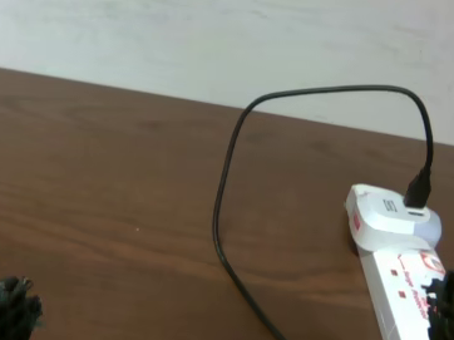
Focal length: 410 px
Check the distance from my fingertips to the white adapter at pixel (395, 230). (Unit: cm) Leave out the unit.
27.2
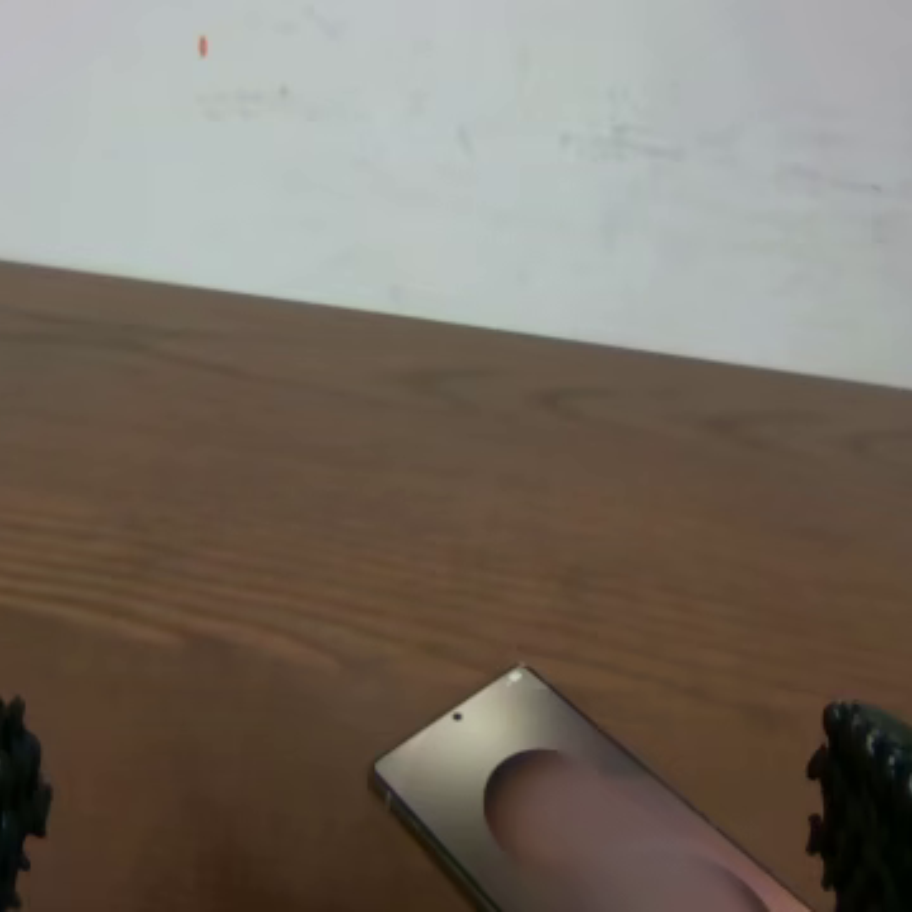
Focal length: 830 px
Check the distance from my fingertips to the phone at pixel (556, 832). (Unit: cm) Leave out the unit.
18.8
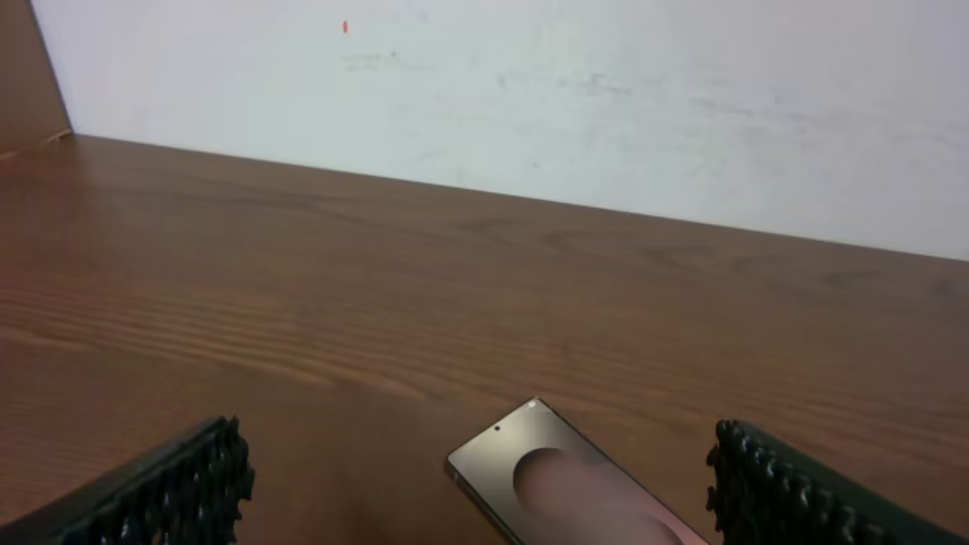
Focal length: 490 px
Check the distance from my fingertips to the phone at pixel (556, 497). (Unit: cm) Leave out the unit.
18.8
